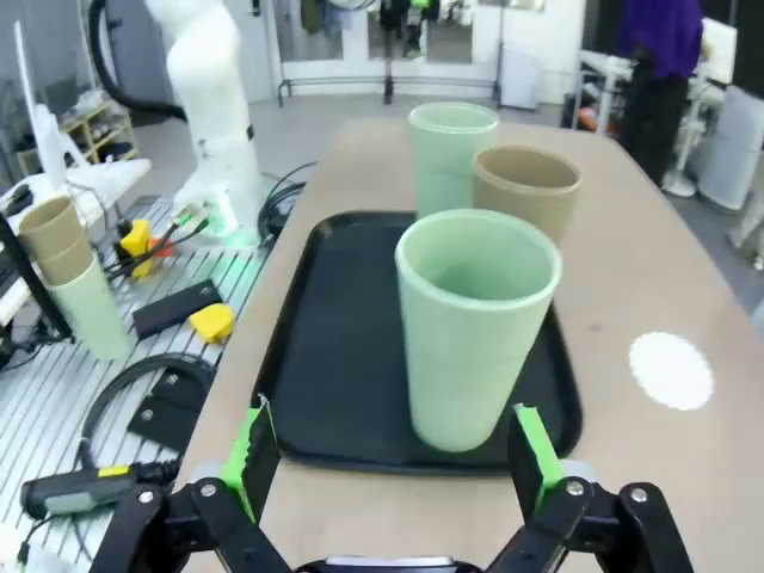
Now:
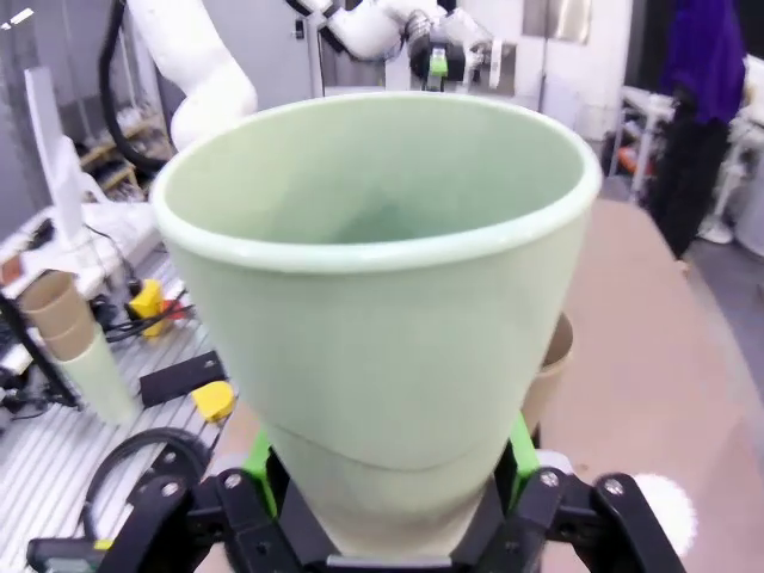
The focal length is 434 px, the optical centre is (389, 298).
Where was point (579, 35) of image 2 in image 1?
[535, 3]
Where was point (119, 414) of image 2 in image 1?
[113, 350]
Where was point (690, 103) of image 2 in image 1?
[649, 59]
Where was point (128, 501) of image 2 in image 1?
[130, 429]
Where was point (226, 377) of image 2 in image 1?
[223, 300]
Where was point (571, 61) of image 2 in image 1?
[528, 28]
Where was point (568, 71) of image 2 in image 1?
[526, 37]
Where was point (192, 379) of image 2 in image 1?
[188, 306]
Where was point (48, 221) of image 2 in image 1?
[26, 187]
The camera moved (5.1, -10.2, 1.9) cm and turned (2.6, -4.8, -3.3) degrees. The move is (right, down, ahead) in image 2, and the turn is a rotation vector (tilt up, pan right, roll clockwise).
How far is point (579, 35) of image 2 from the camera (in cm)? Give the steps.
In image 1: (535, 3)
Lens distortion: too large to triangulate
Depth ≈ 306.3 cm
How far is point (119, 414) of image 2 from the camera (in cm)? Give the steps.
In image 1: (113, 350)
Lens distortion: too large to triangulate
Depth ≈ 56.2 cm
